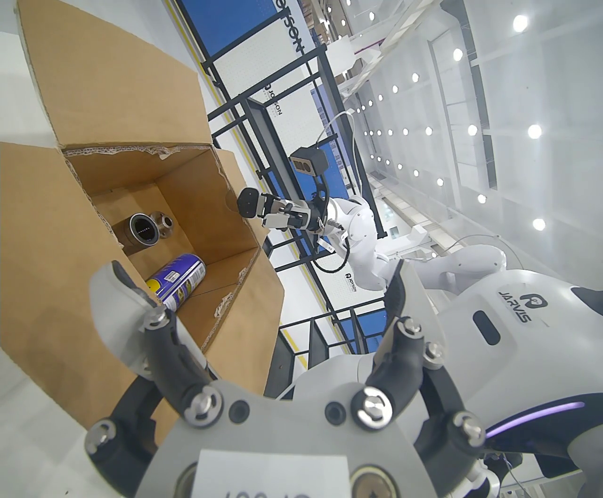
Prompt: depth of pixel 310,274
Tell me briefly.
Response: Maybe 12.1 feet.

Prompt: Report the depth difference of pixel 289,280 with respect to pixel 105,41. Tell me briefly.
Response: That's about 9.2 feet.

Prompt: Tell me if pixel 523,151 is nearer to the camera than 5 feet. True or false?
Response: false

